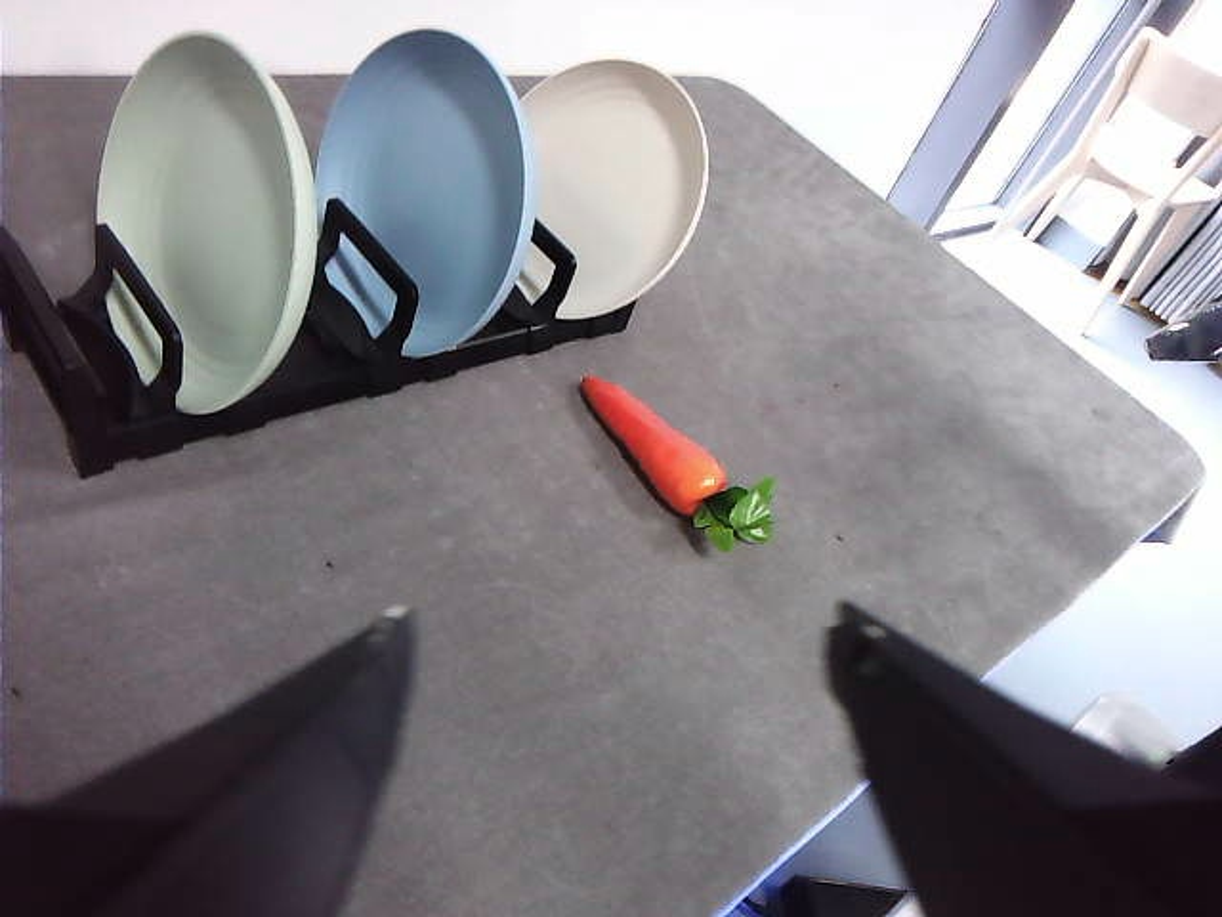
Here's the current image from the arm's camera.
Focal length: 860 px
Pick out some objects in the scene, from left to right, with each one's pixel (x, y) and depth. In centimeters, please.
- black dish rack: [107, 415]; 45.3 cm
- light green plate: [207, 184]; 49.4 cm
- blue plate: [426, 142]; 56.7 cm
- beige plate: [621, 148]; 66.9 cm
- orange toy carrot: [680, 470]; 56.6 cm

